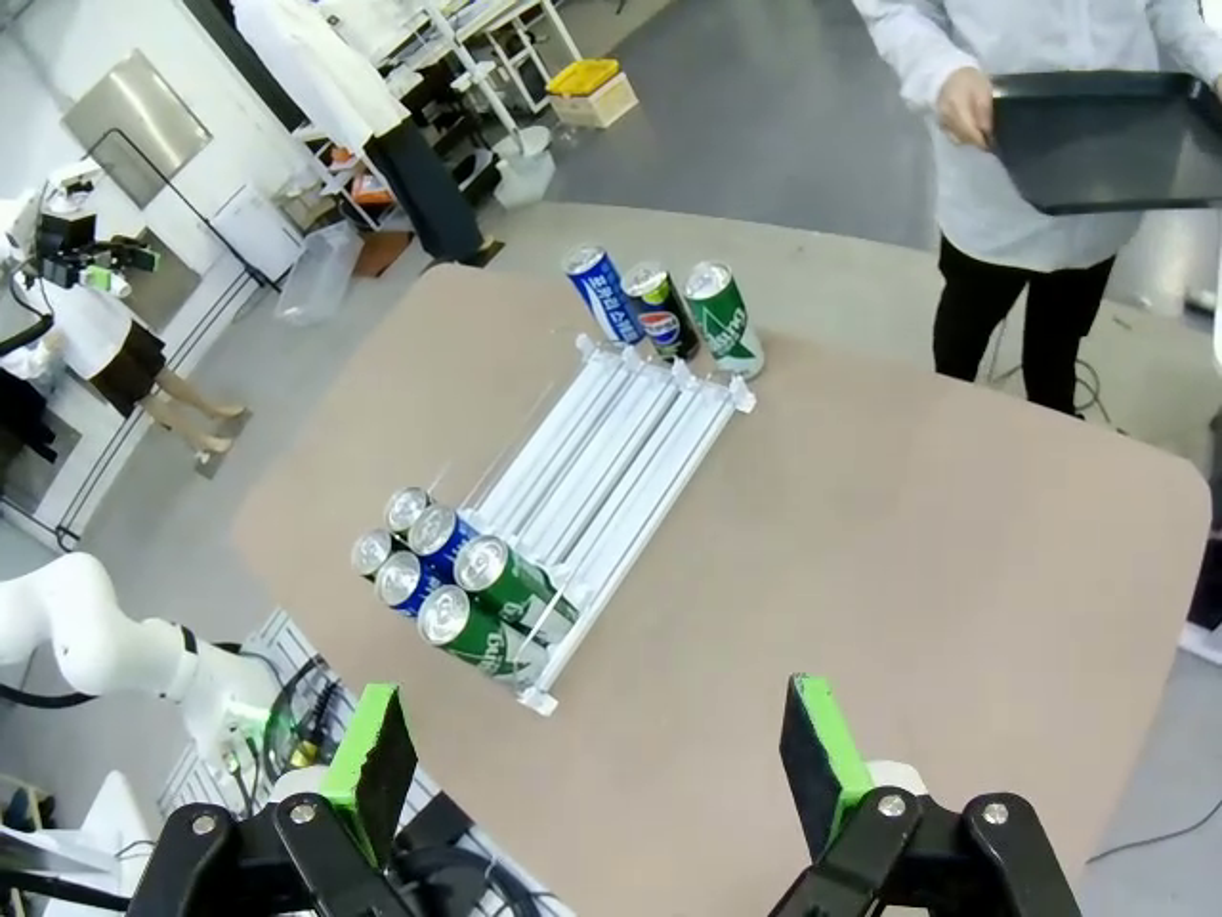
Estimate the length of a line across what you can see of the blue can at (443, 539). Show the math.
Real span ≈ 4.9 cm
Opposite edges: (424, 562), (461, 520)
Span in the image = √((461 − 424)² + (562 − 520)²) = 56 px
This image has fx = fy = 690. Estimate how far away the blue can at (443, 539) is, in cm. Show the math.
Distance from the camera = focal length × real span ÷ span in the image = 690 × 4.9 ÷ 56 = 60.4 cm
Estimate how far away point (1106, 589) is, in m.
0.457
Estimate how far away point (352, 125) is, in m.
2.031
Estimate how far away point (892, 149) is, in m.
2.161
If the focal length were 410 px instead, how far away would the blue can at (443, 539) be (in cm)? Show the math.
Distance from the camera = focal length × real span ÷ span in the image = 410 × 4.9 ÷ 56 = 35.9 cm
